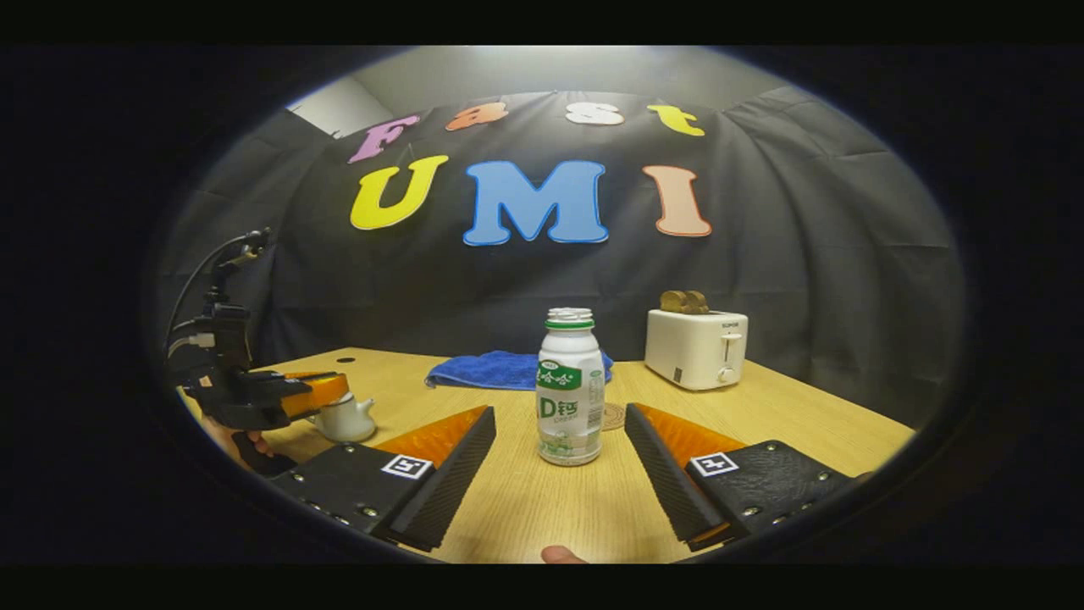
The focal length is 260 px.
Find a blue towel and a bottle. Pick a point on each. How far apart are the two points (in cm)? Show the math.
Blue towel: pixel (498, 369), depth: about 48.8 cm
Bottle: pixel (570, 379), depth: about 19.9 cm
Offset across the image: about 11.8 cm
Depth offset = 48.8 - 19.9 = 28.9 cm
Total distance = sqrt(offset across the image^2 + depth offset^2) = sqrt(11.8^2 + 28.9^2) = 31.2 cm
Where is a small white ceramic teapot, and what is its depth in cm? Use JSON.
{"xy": [344, 422], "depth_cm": 19.2}
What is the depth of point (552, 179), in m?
0.543
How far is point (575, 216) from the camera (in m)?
0.563
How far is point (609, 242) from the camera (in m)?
0.573
